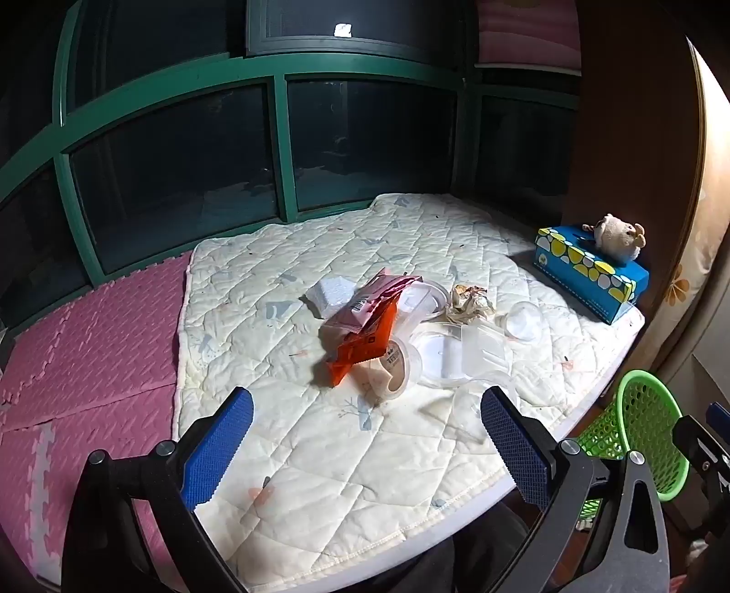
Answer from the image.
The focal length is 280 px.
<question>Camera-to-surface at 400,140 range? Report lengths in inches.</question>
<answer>29.4 inches.</answer>
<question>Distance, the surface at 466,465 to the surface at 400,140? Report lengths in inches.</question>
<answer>33.4 inches.</answer>
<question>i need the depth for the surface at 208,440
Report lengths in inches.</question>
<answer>2.9 inches.</answer>
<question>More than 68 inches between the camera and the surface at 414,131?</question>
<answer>No.</answer>
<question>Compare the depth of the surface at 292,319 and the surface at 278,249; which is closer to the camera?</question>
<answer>The surface at 292,319.</answer>
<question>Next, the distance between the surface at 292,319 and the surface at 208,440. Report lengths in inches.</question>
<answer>13.1 inches.</answer>
